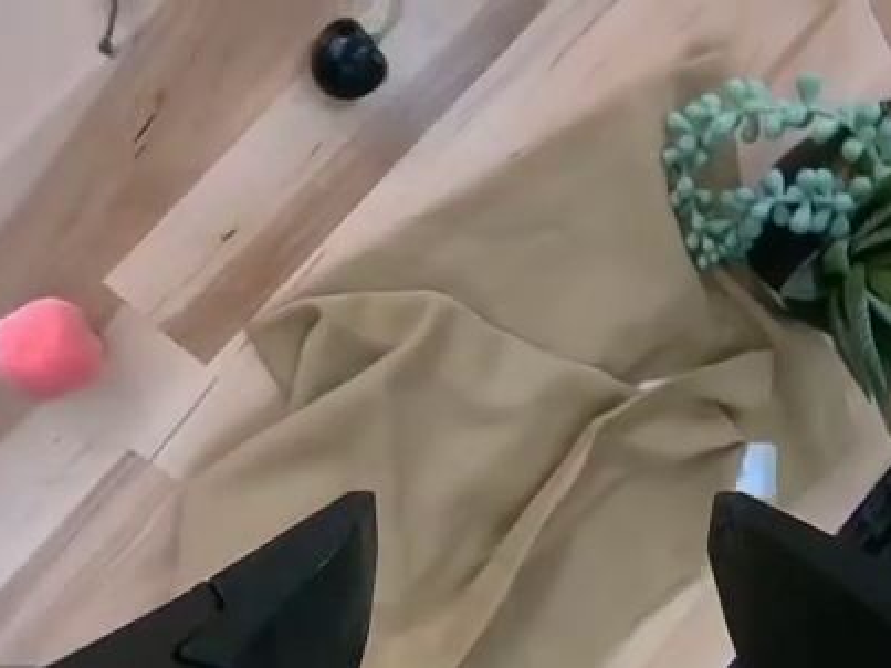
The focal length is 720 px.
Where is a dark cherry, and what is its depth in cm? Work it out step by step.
Pixel: (348, 58)
Opposite edges: (318, 85), (372, 40)
Apparent size = sqrt((372 - 318)^2 + (85 - 40)^2) = 70 px
Actual size: about 2.4 cm
Depth = focal length * actual size / apparent size = 720 * 2.4 / 70 = 24.7 cm
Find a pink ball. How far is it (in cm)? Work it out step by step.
Pixel: (43, 341)
Opposite edges: (22, 308), (64, 392)
Apparent size = sqrt((64 - 22)^2 + (392 - 308)^2) = 94 px
Actual size: about 2.9 cm
Depth = focal length * actual size / apparent size = 720 * 2.9 / 94 = 22.2 cm
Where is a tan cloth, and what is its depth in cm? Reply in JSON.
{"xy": [460, 357], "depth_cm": 28.4}
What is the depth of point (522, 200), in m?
0.29
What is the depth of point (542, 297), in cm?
30.5
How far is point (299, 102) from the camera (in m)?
0.25
